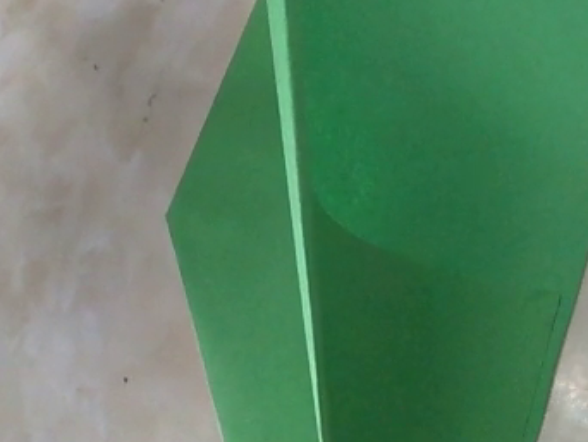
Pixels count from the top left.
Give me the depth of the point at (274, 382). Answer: 13.1 cm
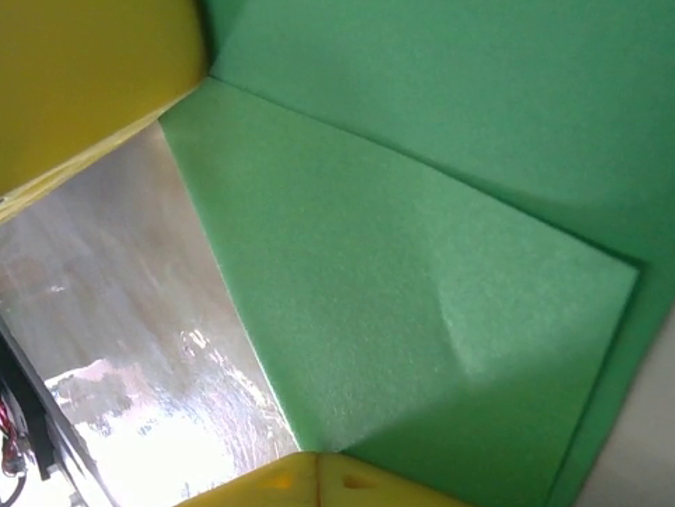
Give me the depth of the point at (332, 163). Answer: 7.3 cm
